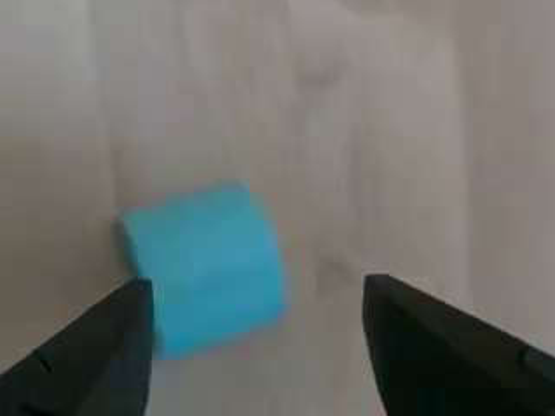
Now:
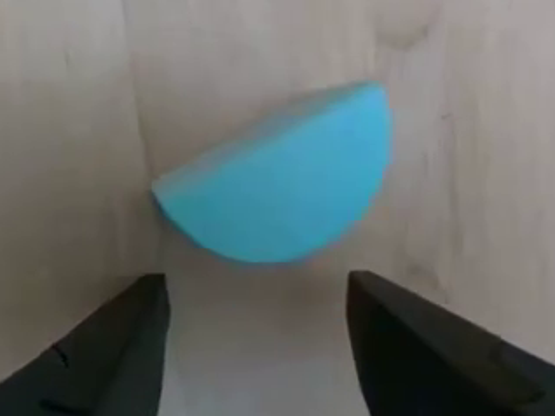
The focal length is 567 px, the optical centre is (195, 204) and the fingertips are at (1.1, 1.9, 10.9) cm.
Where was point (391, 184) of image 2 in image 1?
[311, 196]
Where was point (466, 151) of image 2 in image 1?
[367, 169]
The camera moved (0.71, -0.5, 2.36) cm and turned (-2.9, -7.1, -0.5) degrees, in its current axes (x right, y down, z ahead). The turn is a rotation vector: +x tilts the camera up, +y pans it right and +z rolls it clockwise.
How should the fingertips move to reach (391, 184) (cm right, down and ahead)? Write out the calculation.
Match in image 1: (311, 196)
Lens distortion: small
Without the rotation = (311, 196) rotated by (2.9, 7.1, 0.5) degrees = (387, 168)
Parallax in y = 168 - 184 = -16 px
Pixels from centre = 168 - 204 = -36 px
Depth = (focal length × move down - pixels from centre × move ahead) / parallax = (567 × (-0.5) - (-36) × 2.36) / (-16) = (-283.5 - (-84.96)) / (-16) = -198.54 / (-16) = 12.4 cm
Right of the camera = (x - centre x) × depth / focal length = (391 - 195) × 12.4 / 567 = 4.3 cm
Down from the camera = (y - centre y) × depth / focal length = (184 - 204) × 12.4 / 567 = -0.4 cm
Offset = (right, down, depth) - fingertips = (4.3, -0.4, 12.4) - (1.1, 1.9, 10.9) = (3.2, -2.3, 1.5) cm
Would closing now pinch that exact spot? no
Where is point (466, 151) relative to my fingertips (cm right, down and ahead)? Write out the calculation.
Match in image 1: (367, 169)
Lens distortion: small, but the point shifts too little to triangulate reliably
Depth ≈ 11.7 cm
Right of the camera = (x - centre x) × depth / focal length = (466 - 195) × 11.7 / 567 = 5.6 cm
Down from the camera = (y - centre y) × depth / focal length = (151 - 204) × 11.7 / 567 = -1.1 cm
Offset = (right, down, depth) - fingertips = (5.6, -1.1, 11.7) - (1.1, 1.9, 10.9) = (4.5, -3.0, 0.8) cm
Would closing now pinch that exact spot? no
